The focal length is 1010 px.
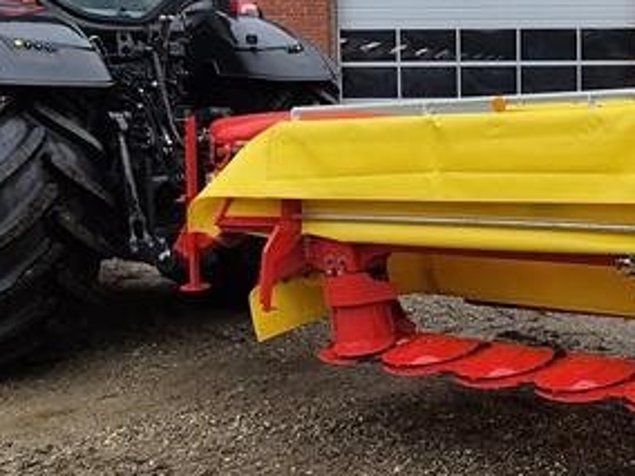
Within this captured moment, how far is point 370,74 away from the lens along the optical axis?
13858 millimetres

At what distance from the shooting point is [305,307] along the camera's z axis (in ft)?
11.5

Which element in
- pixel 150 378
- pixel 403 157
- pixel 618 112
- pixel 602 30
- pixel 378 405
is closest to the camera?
pixel 618 112

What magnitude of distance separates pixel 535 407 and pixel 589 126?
4.97 feet

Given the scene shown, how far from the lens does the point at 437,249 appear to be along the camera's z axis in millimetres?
2926

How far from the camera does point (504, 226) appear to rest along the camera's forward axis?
8.75ft

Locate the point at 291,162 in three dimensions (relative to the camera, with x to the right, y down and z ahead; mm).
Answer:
(-60, -233, 3219)

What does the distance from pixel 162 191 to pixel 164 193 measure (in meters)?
0.02

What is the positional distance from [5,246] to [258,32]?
1.72 metres

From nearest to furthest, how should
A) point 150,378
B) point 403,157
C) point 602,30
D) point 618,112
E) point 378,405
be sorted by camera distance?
point 618,112 < point 403,157 < point 378,405 < point 150,378 < point 602,30

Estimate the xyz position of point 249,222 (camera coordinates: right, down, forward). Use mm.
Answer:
(-193, -56, 3496)

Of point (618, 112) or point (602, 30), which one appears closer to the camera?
point (618, 112)

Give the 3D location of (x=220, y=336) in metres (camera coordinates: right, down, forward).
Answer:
(-0.40, 0.45, 5.10)

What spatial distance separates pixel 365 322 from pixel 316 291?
343 mm

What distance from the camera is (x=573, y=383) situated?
2.65m

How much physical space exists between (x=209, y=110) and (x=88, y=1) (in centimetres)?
71

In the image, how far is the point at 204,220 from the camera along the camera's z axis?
11.9 feet

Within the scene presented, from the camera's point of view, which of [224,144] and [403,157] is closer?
[403,157]

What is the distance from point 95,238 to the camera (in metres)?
4.31

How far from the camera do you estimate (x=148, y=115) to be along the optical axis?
14.8ft

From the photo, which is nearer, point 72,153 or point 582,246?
point 582,246

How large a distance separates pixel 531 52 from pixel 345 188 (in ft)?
35.1

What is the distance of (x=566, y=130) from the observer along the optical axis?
2.41 meters
